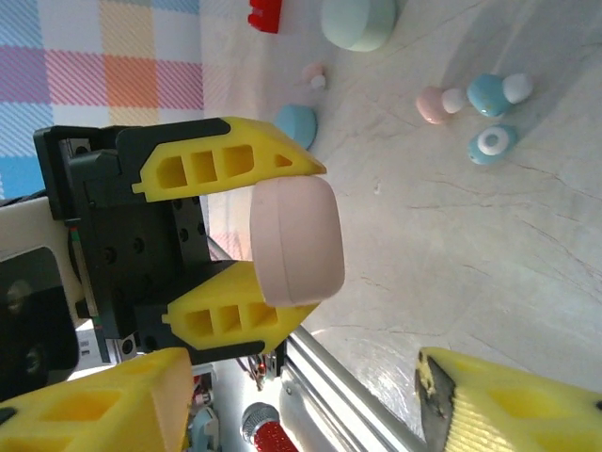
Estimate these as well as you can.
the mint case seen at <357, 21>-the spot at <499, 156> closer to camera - The spot at <499, 156>
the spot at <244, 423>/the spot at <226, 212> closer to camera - The spot at <244, 423>
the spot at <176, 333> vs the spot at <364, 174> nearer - The spot at <176, 333>
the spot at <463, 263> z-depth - 8.0 inches
